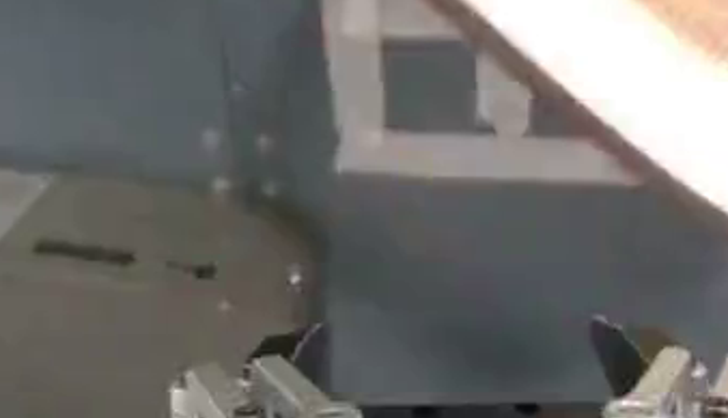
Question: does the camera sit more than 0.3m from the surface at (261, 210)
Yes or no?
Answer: yes

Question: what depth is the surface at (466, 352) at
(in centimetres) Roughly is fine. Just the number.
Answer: 71

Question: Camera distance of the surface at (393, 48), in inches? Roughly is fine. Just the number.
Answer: 21

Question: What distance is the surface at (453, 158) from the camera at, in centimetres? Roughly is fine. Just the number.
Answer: 59

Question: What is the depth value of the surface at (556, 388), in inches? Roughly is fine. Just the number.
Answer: 28

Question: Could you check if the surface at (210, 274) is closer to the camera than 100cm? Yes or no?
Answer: yes

